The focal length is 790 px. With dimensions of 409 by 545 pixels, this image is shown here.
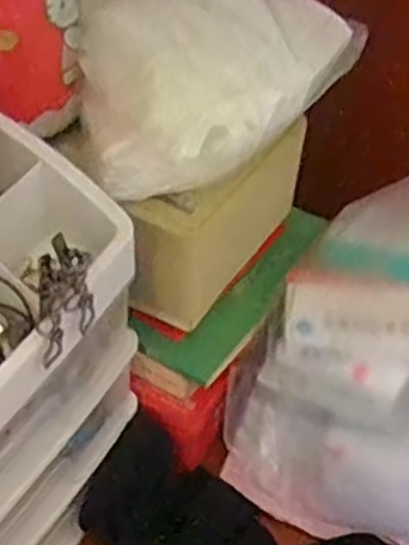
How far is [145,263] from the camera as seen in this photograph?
0.472m

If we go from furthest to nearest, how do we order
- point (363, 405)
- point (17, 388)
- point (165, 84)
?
point (363, 405)
point (165, 84)
point (17, 388)

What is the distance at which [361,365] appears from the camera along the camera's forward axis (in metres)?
0.505

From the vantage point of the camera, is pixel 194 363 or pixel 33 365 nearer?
pixel 33 365

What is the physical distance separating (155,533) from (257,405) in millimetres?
111

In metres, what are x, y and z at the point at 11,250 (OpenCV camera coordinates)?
(-0.102, -0.012, 0.415)

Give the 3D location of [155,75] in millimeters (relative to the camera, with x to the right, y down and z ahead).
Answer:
(-27, -102, 428)

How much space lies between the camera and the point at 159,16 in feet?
1.467

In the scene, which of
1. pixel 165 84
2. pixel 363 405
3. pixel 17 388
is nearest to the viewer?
pixel 17 388

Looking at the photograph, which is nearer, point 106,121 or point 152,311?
point 106,121

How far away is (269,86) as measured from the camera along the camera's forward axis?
1.449 feet

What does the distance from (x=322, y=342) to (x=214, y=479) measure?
4.67 inches

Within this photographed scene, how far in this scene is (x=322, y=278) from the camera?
51.4 centimetres

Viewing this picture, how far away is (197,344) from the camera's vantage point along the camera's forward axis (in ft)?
1.703

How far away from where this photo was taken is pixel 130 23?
17.61 inches

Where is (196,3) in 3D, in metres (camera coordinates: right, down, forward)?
(-0.006, -0.146, 0.457)

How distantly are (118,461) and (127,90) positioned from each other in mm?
243

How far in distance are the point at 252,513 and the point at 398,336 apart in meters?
0.150

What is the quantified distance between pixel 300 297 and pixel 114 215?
15.4cm

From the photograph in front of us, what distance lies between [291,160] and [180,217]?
0.331 feet

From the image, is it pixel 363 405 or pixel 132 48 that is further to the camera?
pixel 363 405

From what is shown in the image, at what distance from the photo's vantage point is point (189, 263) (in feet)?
1.525

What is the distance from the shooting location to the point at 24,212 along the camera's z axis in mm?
413
